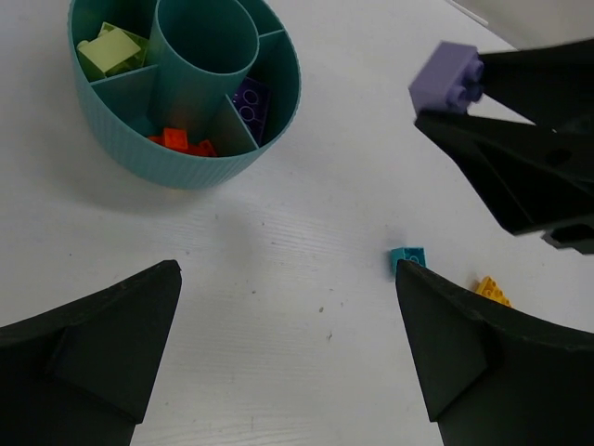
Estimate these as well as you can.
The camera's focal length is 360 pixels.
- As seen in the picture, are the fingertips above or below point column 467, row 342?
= above
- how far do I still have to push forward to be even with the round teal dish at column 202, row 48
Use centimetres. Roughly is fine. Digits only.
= 19
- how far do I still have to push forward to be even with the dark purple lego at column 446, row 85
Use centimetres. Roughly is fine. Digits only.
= 8
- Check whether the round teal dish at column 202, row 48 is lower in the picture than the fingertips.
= no
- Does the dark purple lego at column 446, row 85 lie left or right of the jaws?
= right
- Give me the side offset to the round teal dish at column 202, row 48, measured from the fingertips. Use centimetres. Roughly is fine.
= 7 to the left
